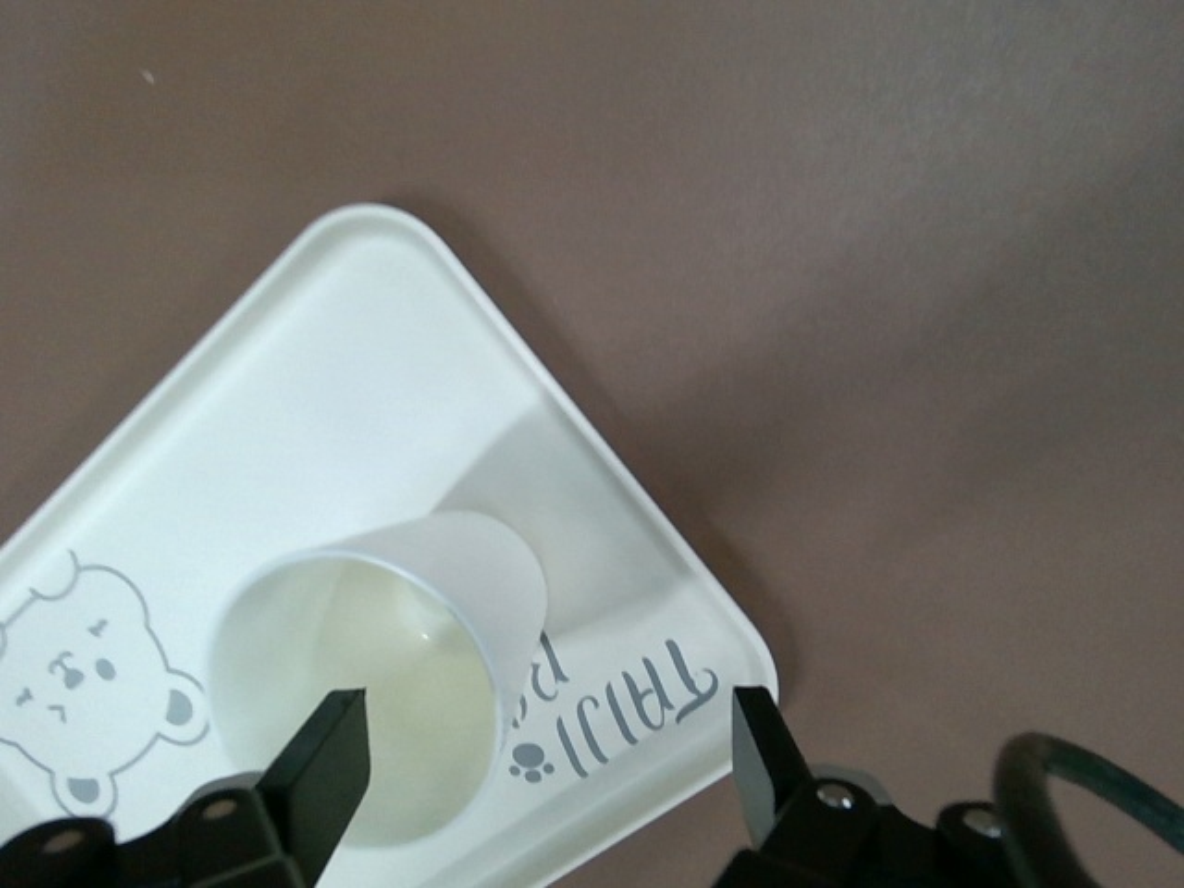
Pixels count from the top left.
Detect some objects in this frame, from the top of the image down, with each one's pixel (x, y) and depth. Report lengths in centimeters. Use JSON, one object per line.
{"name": "white tray", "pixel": [365, 380], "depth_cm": 24.1}
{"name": "white cup", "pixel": [439, 616], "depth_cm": 24.8}

